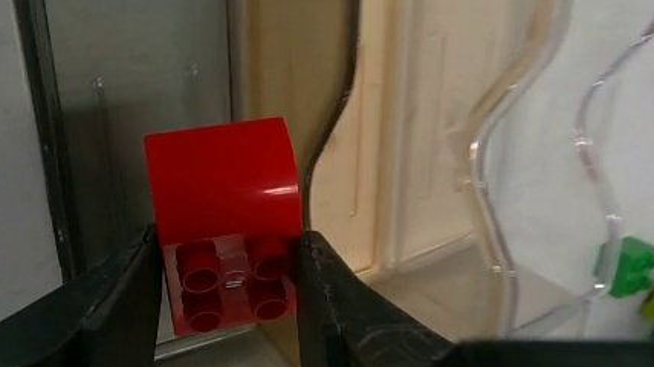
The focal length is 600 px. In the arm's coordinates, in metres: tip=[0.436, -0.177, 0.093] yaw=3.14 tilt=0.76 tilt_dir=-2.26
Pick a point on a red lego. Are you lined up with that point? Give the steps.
Red lego: pixel (223, 181)
Going straight down, the gripper lands at: (229, 243)
Offset right in the picture ≈ -0.005 m
Offset up in the picture ≈ 0.020 m
Picture right, in the arm's axes = (cos(yaw), sin(yaw)) = (cos(3.14), sin(3.14)) = (-1.000, 0.002)
Picture up, in the arm's axes = (-sin(yaw), cos(yaw)) = (-0.002, -1.000)
Move = offset right × picture right + offset up × picture up = -0.005 × (-1.000, 0.002) + 0.020 × (-0.002, -1.000) = (0.005, -0.020) m
Goal = tip + move = (0.436, -0.177) + (0.005, -0.020) = (0.441, -0.197) m
Length of the move = √(0.005² + (-0.020)²) = 0.021 m
Lined up (within 0.02 m)? 0.021 ≥ 0.02, so no
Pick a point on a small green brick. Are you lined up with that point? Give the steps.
Small green brick: pixel (637, 254)
Going straight down, the gripper lands at: (229, 243)
Offset right in the picture ≈ 0.322 m
Offset up in the picture ≈ -0.106 m
Picture right, in the arm's axes = (cos(yaw), sin(yaw)) = (cos(3.14), sin(3.14)) = (-1.000, 0.002)
Picture up, in the arm's axes = (-sin(yaw), cos(yaw)) = (-0.002, -1.000)
Move = offset right × picture right + offset up × picture up = 0.322 × (-1.000, 0.002) + (-0.106) × (-0.002, -1.000) = (-0.322, 0.107) m
Goal = tip + move = (0.436, -0.177) + (-0.322, 0.107) = (0.114, -0.070) m
Length of the move = √((-0.322)² + 0.107²) = 0.339 m
Lined up (within 0.02 m)? 0.339 ≥ 0.02, so no
